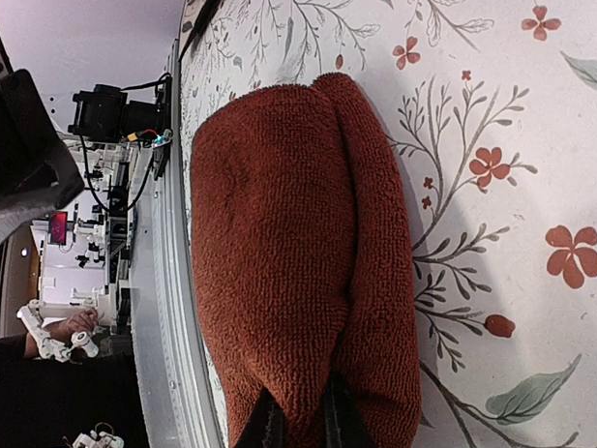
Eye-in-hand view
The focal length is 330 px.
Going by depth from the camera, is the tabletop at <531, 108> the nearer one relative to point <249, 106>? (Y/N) Y
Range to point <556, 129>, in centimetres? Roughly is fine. Estimated at 7 centimetres.
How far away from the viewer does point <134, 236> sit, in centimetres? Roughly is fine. Around 71 centimetres.
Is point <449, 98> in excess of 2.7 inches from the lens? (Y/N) Y
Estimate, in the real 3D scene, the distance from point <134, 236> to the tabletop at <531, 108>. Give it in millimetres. Estimated: 780 millimetres.
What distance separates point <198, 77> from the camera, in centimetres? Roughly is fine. Maybe 36 centimetres.
